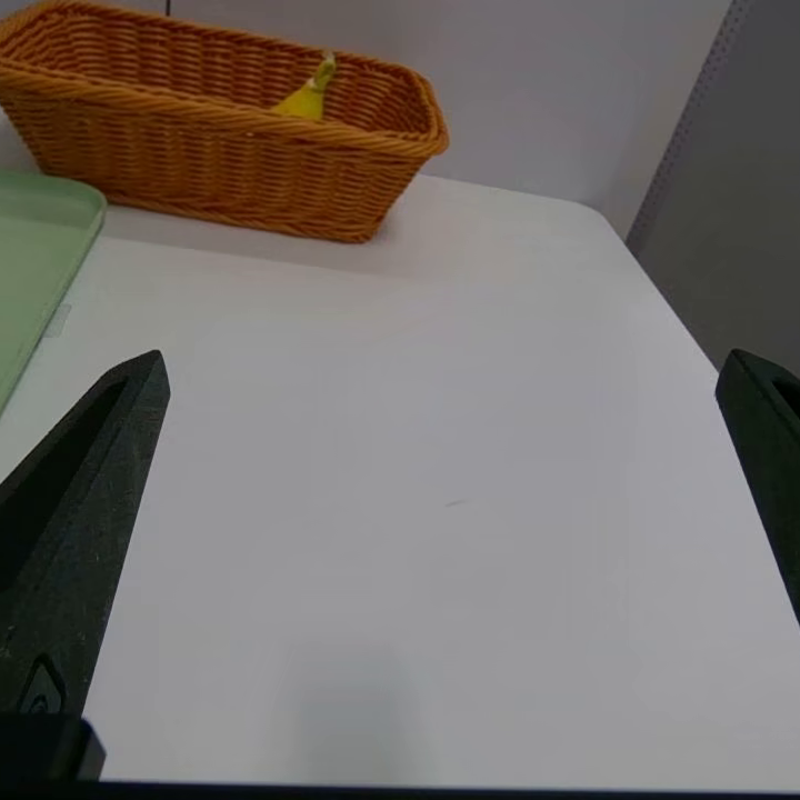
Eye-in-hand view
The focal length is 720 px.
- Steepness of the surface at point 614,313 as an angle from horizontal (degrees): 0
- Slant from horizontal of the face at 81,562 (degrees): 80
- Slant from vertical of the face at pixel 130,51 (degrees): 8
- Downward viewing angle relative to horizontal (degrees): 37
